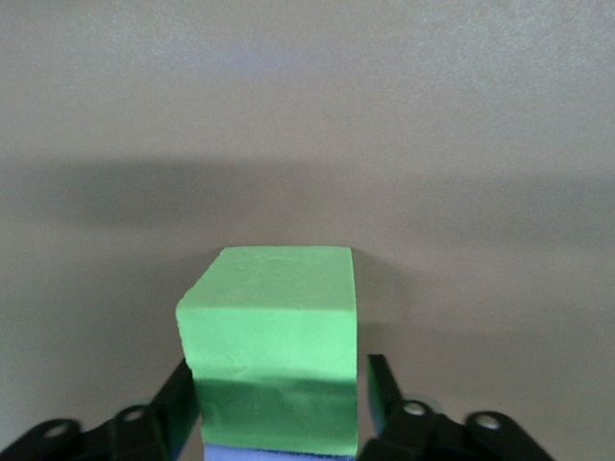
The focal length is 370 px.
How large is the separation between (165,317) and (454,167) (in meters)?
0.161

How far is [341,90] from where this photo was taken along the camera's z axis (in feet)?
0.513

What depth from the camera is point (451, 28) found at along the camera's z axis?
0.477 feet

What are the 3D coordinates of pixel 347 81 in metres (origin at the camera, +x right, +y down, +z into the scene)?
(0.016, -0.063, 0.155)

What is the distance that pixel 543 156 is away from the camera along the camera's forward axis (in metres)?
0.156

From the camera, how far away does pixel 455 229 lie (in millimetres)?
169

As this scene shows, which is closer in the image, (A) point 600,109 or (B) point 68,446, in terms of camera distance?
(B) point 68,446

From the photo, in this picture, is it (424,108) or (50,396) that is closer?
(424,108)

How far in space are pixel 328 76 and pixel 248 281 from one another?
9.1 centimetres

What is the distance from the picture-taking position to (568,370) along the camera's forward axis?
185 millimetres

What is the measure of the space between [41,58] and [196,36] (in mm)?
70

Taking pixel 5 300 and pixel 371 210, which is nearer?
pixel 371 210

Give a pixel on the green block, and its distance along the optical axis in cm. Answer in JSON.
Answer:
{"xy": [270, 347], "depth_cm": 12.6}

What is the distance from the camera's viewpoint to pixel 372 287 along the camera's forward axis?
0.594 ft

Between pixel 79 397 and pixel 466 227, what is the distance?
0.777 ft

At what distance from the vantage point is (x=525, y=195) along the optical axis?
0.161 meters

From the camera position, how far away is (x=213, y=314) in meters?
0.124

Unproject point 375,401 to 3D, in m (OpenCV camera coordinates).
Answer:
(0.024, 0.062, 0.136)
